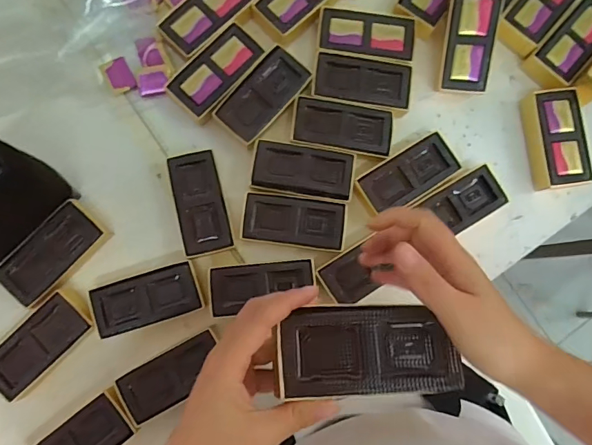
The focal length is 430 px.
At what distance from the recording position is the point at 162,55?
0.510 metres

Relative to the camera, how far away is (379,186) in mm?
489

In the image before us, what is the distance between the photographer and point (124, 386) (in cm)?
45.9

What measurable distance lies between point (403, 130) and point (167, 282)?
0.331 m

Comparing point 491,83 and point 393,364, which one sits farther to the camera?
point 491,83

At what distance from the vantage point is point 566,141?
50.9 cm

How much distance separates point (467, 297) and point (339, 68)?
33.9 cm

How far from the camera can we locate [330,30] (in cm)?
50.7

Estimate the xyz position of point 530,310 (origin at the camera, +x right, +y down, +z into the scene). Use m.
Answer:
(0.678, 0.255, 1.250)

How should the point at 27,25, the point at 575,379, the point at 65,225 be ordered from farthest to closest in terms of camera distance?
the point at 27,25 > the point at 65,225 > the point at 575,379

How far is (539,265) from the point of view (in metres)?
1.286

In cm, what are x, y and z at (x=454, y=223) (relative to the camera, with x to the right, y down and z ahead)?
(18.0, 0.1, 49.0)

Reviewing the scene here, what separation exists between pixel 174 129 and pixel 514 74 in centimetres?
42.6

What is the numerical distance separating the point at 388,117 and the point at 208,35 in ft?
0.752

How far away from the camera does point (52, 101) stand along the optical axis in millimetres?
504

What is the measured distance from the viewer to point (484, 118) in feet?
1.757

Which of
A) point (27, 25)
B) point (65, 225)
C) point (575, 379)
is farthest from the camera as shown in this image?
point (27, 25)

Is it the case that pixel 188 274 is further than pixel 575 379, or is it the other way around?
pixel 188 274

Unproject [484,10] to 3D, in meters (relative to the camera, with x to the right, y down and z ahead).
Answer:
(0.211, -0.237, 0.484)

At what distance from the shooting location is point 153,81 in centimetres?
51.1

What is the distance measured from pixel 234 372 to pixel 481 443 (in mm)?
210

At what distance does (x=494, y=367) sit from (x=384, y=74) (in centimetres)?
36.5

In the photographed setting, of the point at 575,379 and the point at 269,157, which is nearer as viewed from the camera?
the point at 575,379
